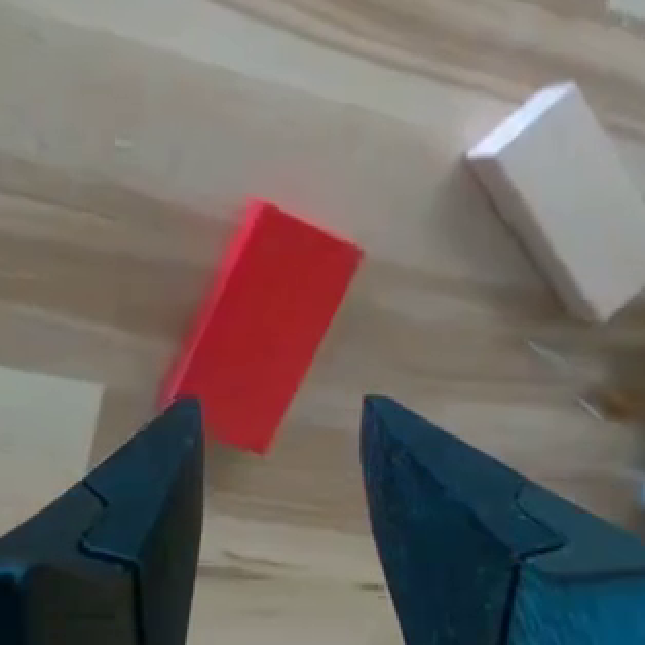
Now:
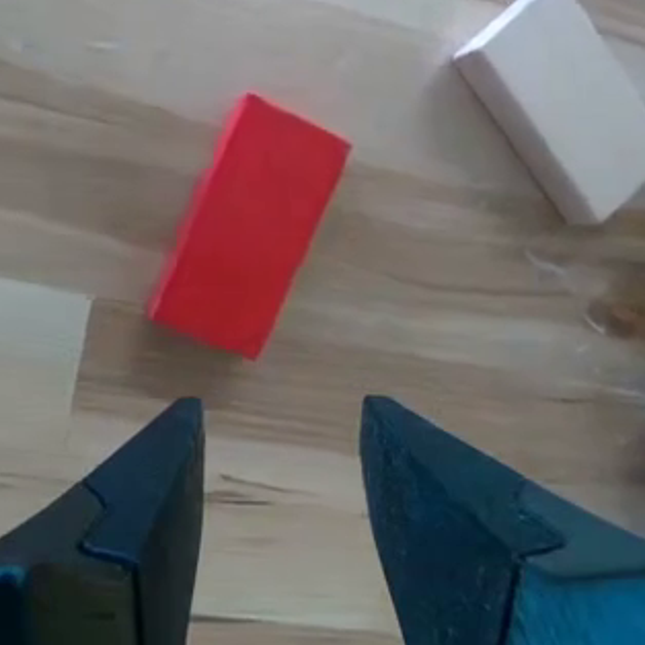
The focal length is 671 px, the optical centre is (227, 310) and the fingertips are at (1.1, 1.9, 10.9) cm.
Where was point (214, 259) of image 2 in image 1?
[228, 356]
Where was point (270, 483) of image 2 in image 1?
[270, 559]
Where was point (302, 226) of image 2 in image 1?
[314, 327]
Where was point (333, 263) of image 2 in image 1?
[341, 353]
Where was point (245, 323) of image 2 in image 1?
[255, 417]
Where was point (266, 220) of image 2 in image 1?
[278, 324]
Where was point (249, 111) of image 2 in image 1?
[265, 221]
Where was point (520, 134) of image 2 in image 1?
[529, 235]
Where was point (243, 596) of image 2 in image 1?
out of view
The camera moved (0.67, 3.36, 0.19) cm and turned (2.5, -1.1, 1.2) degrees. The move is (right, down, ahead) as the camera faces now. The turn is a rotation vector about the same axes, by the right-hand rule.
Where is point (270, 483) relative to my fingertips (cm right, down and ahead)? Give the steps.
In image 1: (270, 559)
Lens distortion: small
Corrected for the turn = (270, 559) rotated by (-2.5, 1.1, -1.2) degrees = (289, 592)
Shift in y = 592 - 483 = 109 px
Pixels from centre = 592 - 310 = 282 px
Depth = (focal length * move down - pixels from centre * move ahead) / shift = (671 * 3.36 - 282 * 0.19) / 109 = (2254.56 - 53.58) / 109 = 2200.98 / 109 = 20.2 cm
Right of the camera = (x - centre x) * depth / focal length = (270 - 227) * 20.2 / 671 = 1.3 cm
Down from the camera = (y - centre y) * depth / focal length = (483 - 310) * 20.2 / 671 = 5.2 cm
Offset = (right, down, depth) - fingertips = (1.3, 5.2, 20.2) - (1.1, 1.9, 10.9) = (0.2, 3.3, 9.3) cm
Between the fingers? no
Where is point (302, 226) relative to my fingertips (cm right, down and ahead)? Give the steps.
In image 1: (314, 327)
Lens distortion: small
Corrected for the turn = (314, 327) rotated by (-2.5, 1.1, -1.2) degrees = (328, 354)
Shift in y = 354 - 226 = 128 px
Pixels from centre = 354 - 310 = 44 px
Depth = (focal length * move down - pixels from centre * move ahead) / shift = (671 * 3.36 - 44 * 0.19) / 128 = (2254.56 - 8.36) / 128 = 2246.2 / 128 = 17.5 cm
Right of the camera = (x - centre x) * depth / focal length = (302 - 227) * 17.5 / 671 = 2.0 cm
Down from the camera = (y - centre y) * depth / focal length = (226 - 310) * 17.5 / 671 = -2.2 cm
Offset = (right, down, depth) - fingertips = (2.0, -2.2, 17.5) - (1.1, 1.9, 10.9) = (0.9, -4.1, 6.6) cm
Between the fingers? no
